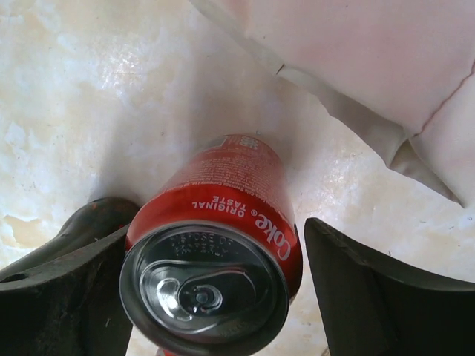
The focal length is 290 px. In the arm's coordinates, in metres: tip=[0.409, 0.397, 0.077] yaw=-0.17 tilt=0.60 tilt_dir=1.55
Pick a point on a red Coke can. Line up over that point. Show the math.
Red Coke can: at (215, 245)
Where the gripper would land: (230, 219)
Gap right in the image ≈ 0.002 m
Gap up in the image ≈ 0.018 m, after correcting for the viewing angle (in raw pixels, the point is below the landing spot)
Image right, in the arm's axes = (cos(yaw), sin(yaw)) = (cos(-0.17), sin(-0.17)) = (0.986, -0.169)
Image up, in the arm's axes = (-sin(yaw), cos(yaw)) = (0.169, 0.986)
Move = gap right × image right + gap up × image up = 0.002 × (0.986, -0.169) + 0.018 × (0.169, 0.986) = (0.005, 0.017) m
New position = tip + move = (0.409, 0.397) + (0.005, 0.017) = (0.414, 0.414) m
Distance to move = √(0.005² + 0.017²) = 0.018 m
Already lined up (within 0.02 m)? 0.018 < 0.02, so yes
